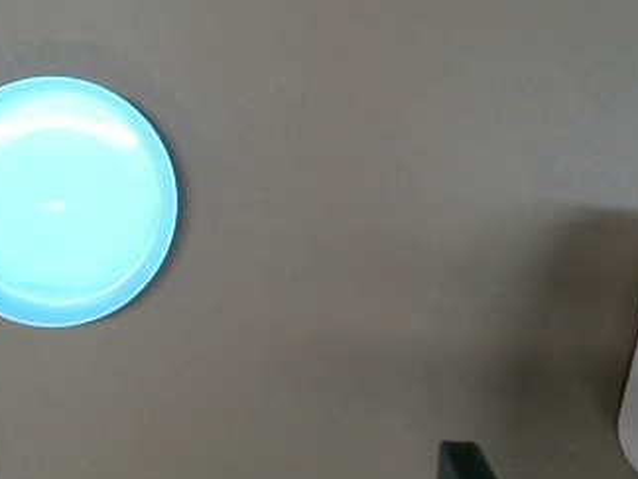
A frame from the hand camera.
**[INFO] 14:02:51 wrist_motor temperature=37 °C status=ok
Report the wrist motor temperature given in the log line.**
The wrist motor temperature is 37 °C.

**depth of the blue plate located at 52,202**
It's about 56.0 centimeters away.

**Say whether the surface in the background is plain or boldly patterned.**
The surface is plain, with no bold pattern.

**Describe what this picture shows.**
A round light blue plate, cut off by the left edge, sits on a plain brownish-grey surface, with a dark object at the bottom edge and part of a pale object at the right edge.

**What's the distance to pixel 386,302 from the camera position?**
That's 59.9 centimeters.

